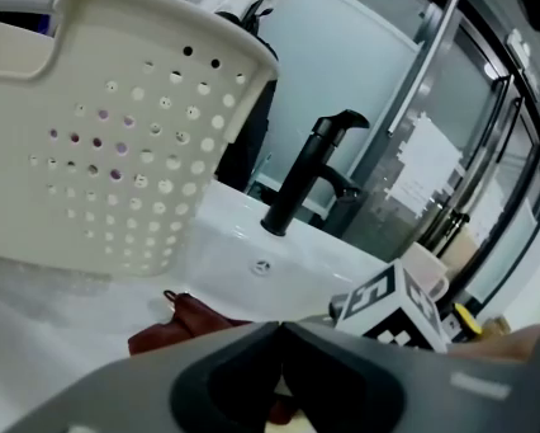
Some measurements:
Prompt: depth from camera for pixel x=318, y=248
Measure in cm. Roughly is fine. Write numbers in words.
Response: Thirty-one centimetres

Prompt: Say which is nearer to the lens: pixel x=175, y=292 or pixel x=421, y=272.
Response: Pixel x=175, y=292

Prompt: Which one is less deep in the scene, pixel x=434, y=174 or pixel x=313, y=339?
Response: Pixel x=313, y=339

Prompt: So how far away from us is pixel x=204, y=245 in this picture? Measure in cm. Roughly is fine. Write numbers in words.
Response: Twenty-four centimetres

